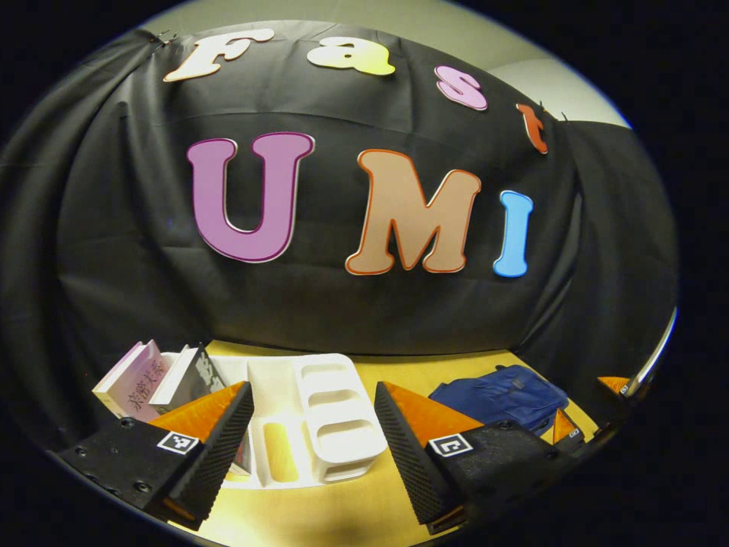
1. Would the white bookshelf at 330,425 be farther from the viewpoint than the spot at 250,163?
no
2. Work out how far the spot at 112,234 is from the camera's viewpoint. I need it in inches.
Approximately 13.3 in.
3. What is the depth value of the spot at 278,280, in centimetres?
Roughly 52.7 cm.
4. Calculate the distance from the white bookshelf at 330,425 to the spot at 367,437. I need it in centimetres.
5.5 cm or so.
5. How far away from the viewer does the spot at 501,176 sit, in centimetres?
52.8 cm from the camera.
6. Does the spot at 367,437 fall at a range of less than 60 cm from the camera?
yes
